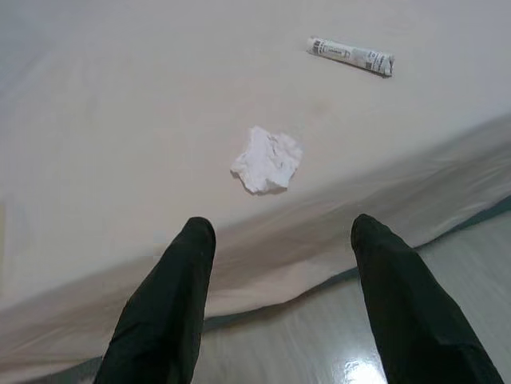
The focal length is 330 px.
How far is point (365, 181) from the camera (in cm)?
39.3
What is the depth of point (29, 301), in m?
0.368
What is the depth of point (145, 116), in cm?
47.2
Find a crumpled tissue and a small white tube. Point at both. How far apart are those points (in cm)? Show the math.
Crumpled tissue: pixel (267, 159), depth ~ 40.1 cm
Small white tube: pixel (351, 56), depth ~ 47.2 cm
Gap across the image ~ 20.1 cm
Depth gap = 47.2 - 40.1 = 7.1 cm
Distance = sqrt(gap across the image**2 + depth gap**2) = sqrt(20.1**2 + 7.1**2) = 21.3 cm
